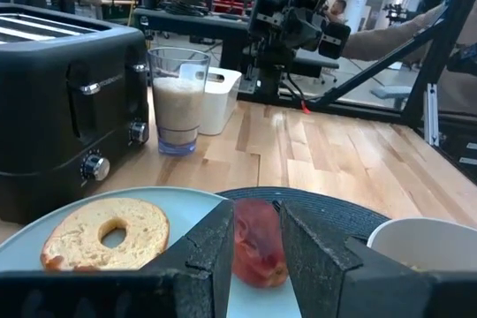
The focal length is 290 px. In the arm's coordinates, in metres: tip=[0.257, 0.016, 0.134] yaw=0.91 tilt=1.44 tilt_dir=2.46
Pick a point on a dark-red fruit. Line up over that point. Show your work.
Dark-red fruit: at (258, 243)
Where the gripper would land: below the picture
Offset right in the picture ≈ 0.020 m
Offset up in the picture ≈ 0.075 m
Picture right, in the arm's axes = (cos(yaw), sin(yaw)) = (cos(0.91), sin(0.91)) = (0.614, 0.790)
Picture up, in the arm's axes = (-sin(yaw), cos(yaw)) = (-0.790, 0.614)
Move = offset right × picture right + offset up × picture up = 0.020 × (0.614, 0.790) + 0.075 × (-0.790, 0.614) = (-0.047, 0.062) m
Target = tip + move = (0.257, 0.016) + (-0.047, 0.062) = (0.210, 0.078) m
Length of the move = √((-0.047)² + 0.062²) = 0.078 m
Lined up already (within 0.02 m)? 0.078 ≥ 0.02, so no
